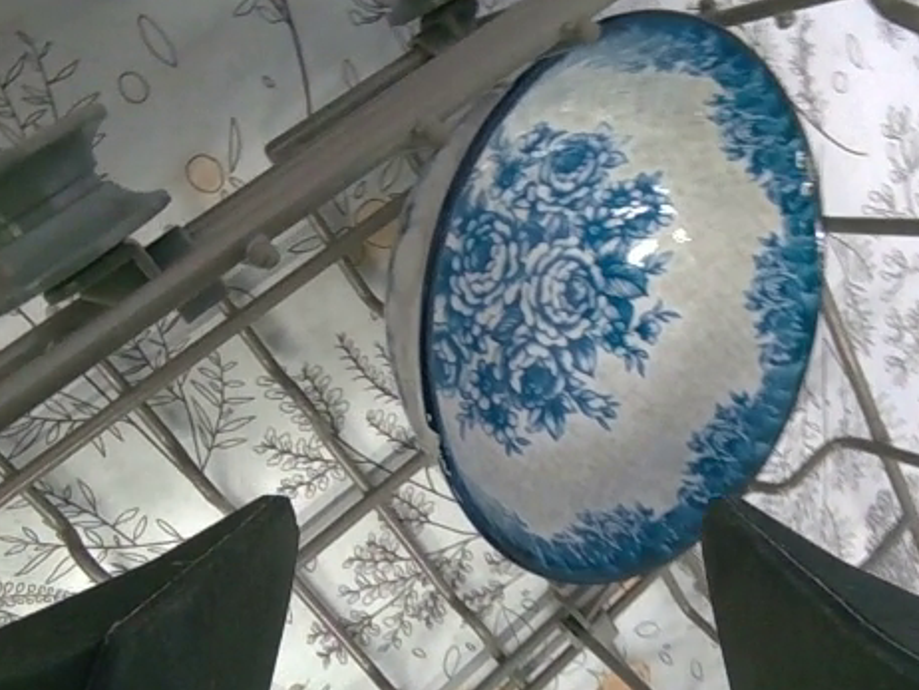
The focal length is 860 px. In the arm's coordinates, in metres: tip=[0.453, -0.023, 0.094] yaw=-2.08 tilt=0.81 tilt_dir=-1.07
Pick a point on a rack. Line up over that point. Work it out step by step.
Rack: at (378, 124)
Spot straight below the gripper: (350, 410)
Offset right in the picture: about -0.022 m, ignoring height (the point only appears right of the landing spot because of the viewpoint)
Offset up in the picture: about 0.062 m
Picture right, in the arm's axes = (cos(yaw), sin(yaw)) = (cos(-2.08), sin(-2.08)) = (-0.487, -0.873)
Picture up, in the arm's axes = (-sin(yaw), cos(yaw)) = (0.873, -0.487)
Move = offset right * picture right + offset up * picture up = -0.022 * (-0.487, -0.873) + 0.062 * (0.873, -0.487) = (0.065, -0.011) m
Goal = tip + move = (0.453, -0.023) + (0.065, -0.011) = (0.518, -0.034) m
Distance to move = sqrt(0.065^2 + (-0.011)^2) = 0.066 m
Lined up before the move (within 0.02 m)? 0.066 >= 0.02, so no
